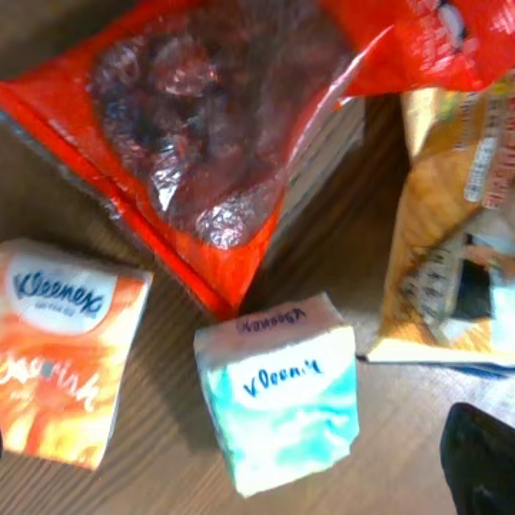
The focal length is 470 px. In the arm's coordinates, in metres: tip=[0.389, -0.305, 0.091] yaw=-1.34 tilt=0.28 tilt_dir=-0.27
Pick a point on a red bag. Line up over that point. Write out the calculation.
Red bag: pixel (173, 109)
Where the gripper would land: (187, 295)
Error right in the picture ≈ -0.005 m
Error up in the picture ≈ 0.070 m
Picture right, in the arm's axes = (cos(yaw), sin(yaw)) = (cos(-1.34), sin(-1.34)) = (0.229, -0.973)
Picture up, in the arm's axes = (-sin(yaw), cos(yaw)) = (0.973, 0.229)
Move = error right * picture right + error up * picture up = -0.005 * (0.229, -0.973) + 0.070 * (0.973, 0.229) = (0.067, 0.021) m
Target = tip + move = (0.389, -0.305) + (0.067, 0.021) = (0.456, -0.284) m
Length of the move = sqrt(0.067^2 + 0.021^2) = 0.070 m
Lined up before moving (within 0.02 m)? 0.070 >= 0.02, so no
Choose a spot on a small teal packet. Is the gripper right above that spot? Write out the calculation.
Small teal packet: pixel (275, 355)
Where the gripper would land: (187, 295)
Error right in the picture ≈ 0.027 m
Error up in the picture ≈ -0.011 m
Picture right, in the arm's axes = (cos(yaw), sin(yaw)) = (cos(-1.34), sin(-1.34)) = (0.229, -0.973)
Picture up, in the arm's axes = (-sin(yaw), cos(yaw)) = (0.973, 0.229)
Move = error right * picture right + error up * picture up = 0.027 * (0.229, -0.973) + (-0.011) * (0.973, 0.229) = (-0.005, -0.029) m
Target = tip + move = (0.389, -0.305) + (-0.005, -0.029) = (0.384, -0.334) m
Length of the move = sqrt((-0.005)^2 + (-0.029)^2) = 0.029 m
Lined up (within 0.02 m)? 0.029 >= 0.02, so no
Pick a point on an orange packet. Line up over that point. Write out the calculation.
Orange packet: pixel (66, 299)
Where the gripper would land: (187, 295)
Error right in the picture ≈ -0.042 m
Error up in the picture ≈ 0.008 m
Picture right, in the arm's axes = (cos(yaw), sin(yaw)) = (cos(-1.34), sin(-1.34)) = (0.229, -0.973)
Picture up, in the arm's axes = (-sin(yaw), cos(yaw)) = (0.973, 0.229)
Move = error right * picture right + error up * picture up = -0.042 * (0.229, -0.973) + 0.008 * (0.973, 0.229) = (-0.002, 0.043) m
Target = tip + move = (0.389, -0.305) + (-0.002, 0.043) = (0.387, -0.262) m
Length of the move = sqrt((-0.002)^2 + 0.043^2) = 0.043 m
Lined up before moving (within 0.02 m)? 0.043 >= 0.02, so no
